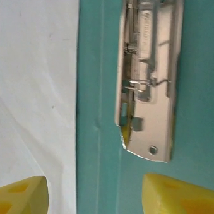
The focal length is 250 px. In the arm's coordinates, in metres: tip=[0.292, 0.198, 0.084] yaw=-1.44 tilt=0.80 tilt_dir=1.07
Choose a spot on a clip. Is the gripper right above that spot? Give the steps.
Clip: pixel (151, 93)
Spot straight below the gripper: (165, 152)
Gap right in the picture: about -0.005 m
Gap up in the picture: about 0.035 m
Picture right, in the arm's axes = (cos(yaw), sin(yaw)) = (cos(-1.44), sin(-1.44)) = (0.130, -0.991)
Picture up, in the arm's axes = (-sin(yaw), cos(yaw)) = (0.991, 0.130)
Move = gap right * picture right + gap up * picture up = -0.005 * (0.130, -0.991) + 0.035 * (0.991, 0.130) = (0.034, 0.010) m
Target = tip + move = (0.292, 0.198) + (0.034, 0.010) = (0.326, 0.208) m
Length of the move = sqrt(0.034^2 + 0.010^2) = 0.035 m
Lined up (within 0.02 m)? 0.035 >= 0.02, so no
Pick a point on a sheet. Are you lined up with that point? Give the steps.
Sheet: pixel (16, 67)
Spot straight below the gripper: (165, 152)
Gap right in the picture: about -0.143 m
Gap up in the picture: about 0.061 m
Picture right, in the arm's axes = (cos(yaw), sin(yaw)) = (cos(-1.44), sin(-1.44)) = (0.130, -0.991)
Picture up, in the arm's axes = (-sin(yaw), cos(yaw)) = (0.991, 0.130)
Move = gap right * picture right + gap up * picture up = -0.143 * (0.130, -0.991) + 0.061 * (0.991, 0.130) = (0.042, 0.150) m
Target = tip + move = (0.292, 0.198) + (0.042, 0.150) = (0.334, 0.348) m
Length of the move = sqrt(0.042^2 + 0.150^2) = 0.156 m
Lined up (within 0.02 m)? 0.156 >= 0.02, so no
